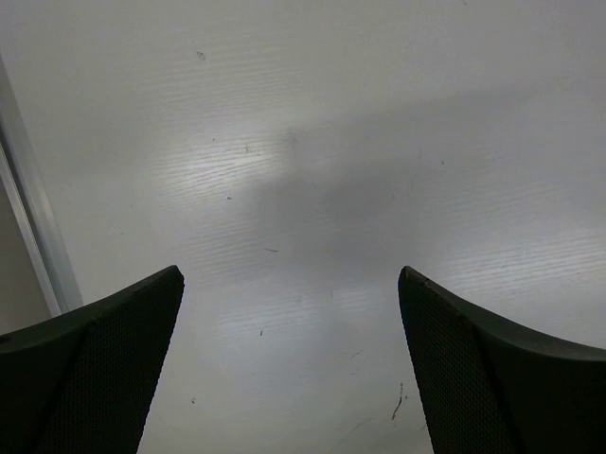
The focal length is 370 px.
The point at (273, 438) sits 14.4 inches from the camera.
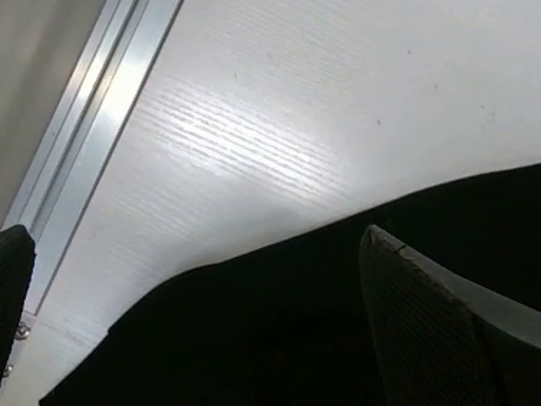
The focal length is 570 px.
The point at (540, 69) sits 14.8 inches from the camera.
